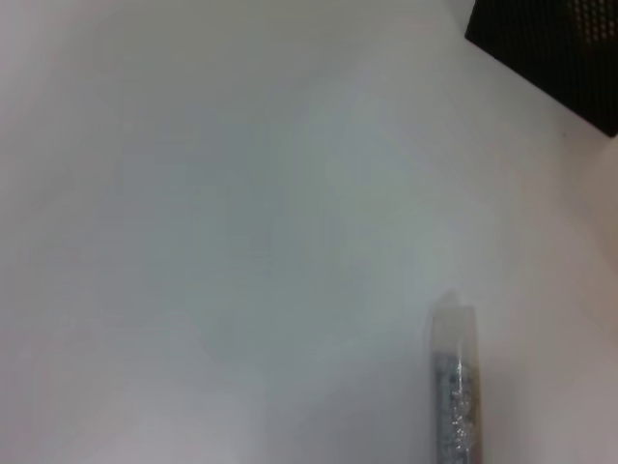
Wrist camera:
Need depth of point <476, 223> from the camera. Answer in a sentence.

The camera is 21.7 cm from point <476, 223>.

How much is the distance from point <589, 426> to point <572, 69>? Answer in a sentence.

I get 12.7 cm.

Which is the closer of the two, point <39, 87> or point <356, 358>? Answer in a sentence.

Point <356, 358> is closest.

